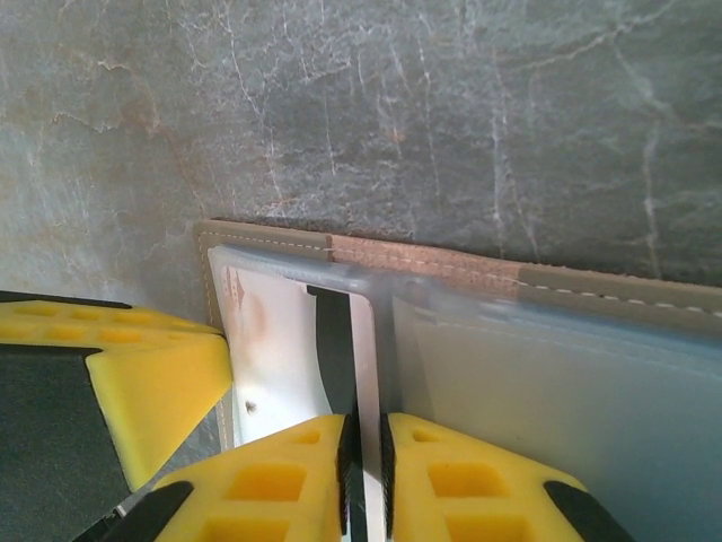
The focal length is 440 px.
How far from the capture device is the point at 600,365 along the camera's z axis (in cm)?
6.4

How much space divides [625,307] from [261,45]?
8.9 cm

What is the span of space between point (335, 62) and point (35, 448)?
0.102 metres

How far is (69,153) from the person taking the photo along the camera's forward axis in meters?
0.197

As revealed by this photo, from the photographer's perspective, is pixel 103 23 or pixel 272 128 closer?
pixel 272 128

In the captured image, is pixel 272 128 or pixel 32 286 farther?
pixel 32 286

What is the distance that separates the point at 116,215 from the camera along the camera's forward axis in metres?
0.180

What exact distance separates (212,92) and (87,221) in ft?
0.431

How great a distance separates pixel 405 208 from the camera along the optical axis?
0.277 ft

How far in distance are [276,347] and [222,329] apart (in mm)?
39

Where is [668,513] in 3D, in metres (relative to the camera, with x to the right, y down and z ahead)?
(0.043, 0.035, 0.062)

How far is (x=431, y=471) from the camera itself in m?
0.068

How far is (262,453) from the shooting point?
72 millimetres

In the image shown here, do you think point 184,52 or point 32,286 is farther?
point 32,286

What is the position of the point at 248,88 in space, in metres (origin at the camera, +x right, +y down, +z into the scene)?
(-0.028, -0.043, 0.105)

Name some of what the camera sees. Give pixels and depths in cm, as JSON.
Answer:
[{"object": "pale grey-blue panel", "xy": [542, 384], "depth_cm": 7.0}]

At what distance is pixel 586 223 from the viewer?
6.4 cm

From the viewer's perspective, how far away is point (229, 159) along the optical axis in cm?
11.8
